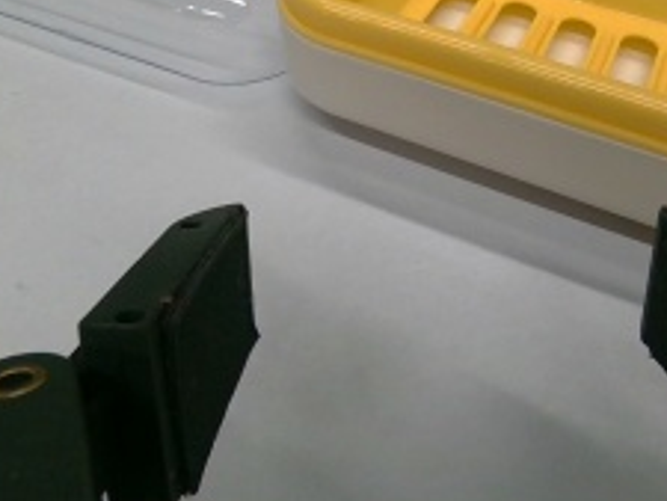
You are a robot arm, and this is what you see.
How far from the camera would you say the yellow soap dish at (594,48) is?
6.7 inches
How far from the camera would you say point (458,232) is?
5.7 inches
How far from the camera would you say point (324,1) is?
5.4 inches
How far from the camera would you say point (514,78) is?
4.8 inches
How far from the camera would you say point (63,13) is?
7.8 inches
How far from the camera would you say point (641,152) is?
4.6 inches
